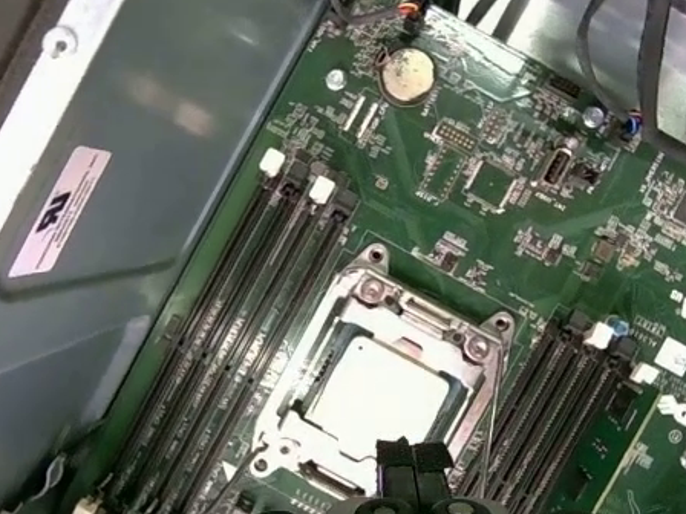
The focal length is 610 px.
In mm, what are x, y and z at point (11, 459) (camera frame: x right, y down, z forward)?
(-100, 61, 189)

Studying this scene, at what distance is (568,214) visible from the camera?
231 millimetres

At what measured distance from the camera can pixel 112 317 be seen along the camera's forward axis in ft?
0.64

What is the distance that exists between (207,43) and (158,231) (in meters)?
0.07

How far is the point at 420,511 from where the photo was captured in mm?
116

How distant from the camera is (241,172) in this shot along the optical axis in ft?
0.78

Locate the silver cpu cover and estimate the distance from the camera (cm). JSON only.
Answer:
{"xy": [414, 317], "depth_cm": 23.0}

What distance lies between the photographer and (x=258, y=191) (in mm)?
231

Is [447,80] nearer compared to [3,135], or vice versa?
[3,135]

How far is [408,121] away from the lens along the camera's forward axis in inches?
9.14

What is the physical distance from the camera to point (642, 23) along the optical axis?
23.7 cm

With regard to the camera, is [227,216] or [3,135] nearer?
[3,135]

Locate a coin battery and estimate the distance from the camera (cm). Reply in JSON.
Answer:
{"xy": [406, 75], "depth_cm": 22.5}

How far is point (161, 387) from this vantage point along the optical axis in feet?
0.79

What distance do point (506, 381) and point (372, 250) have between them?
73 millimetres

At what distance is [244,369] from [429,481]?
127 millimetres

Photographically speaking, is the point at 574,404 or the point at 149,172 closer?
the point at 149,172

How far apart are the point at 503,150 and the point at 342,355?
100mm

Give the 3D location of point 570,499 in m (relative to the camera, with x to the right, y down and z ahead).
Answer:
(0.087, 0.093, 0.229)
